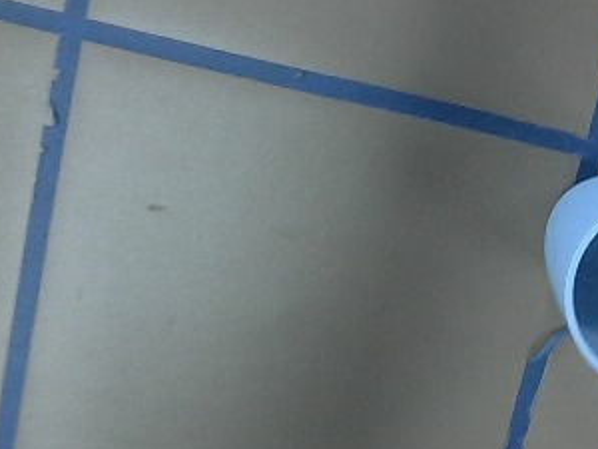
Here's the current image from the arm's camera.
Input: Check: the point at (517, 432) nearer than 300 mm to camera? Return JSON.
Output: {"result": false}
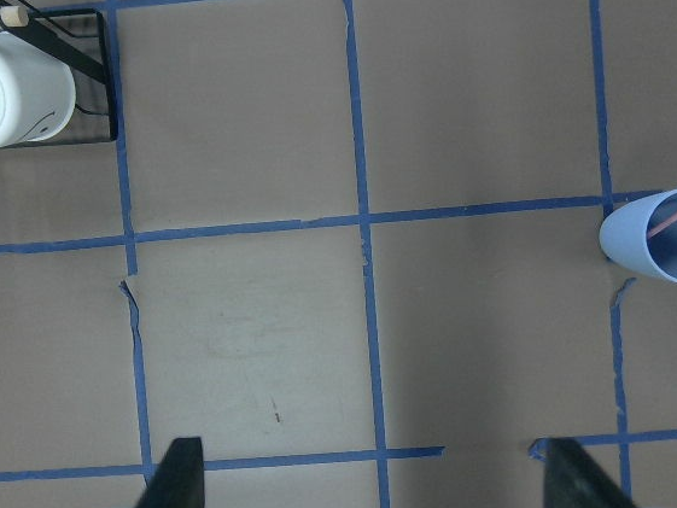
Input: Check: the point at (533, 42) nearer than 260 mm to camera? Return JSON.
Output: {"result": false}
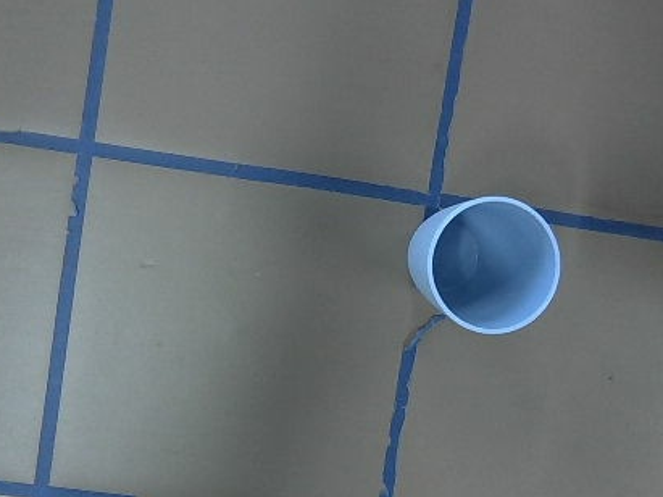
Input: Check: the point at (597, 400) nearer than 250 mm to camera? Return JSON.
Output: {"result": false}
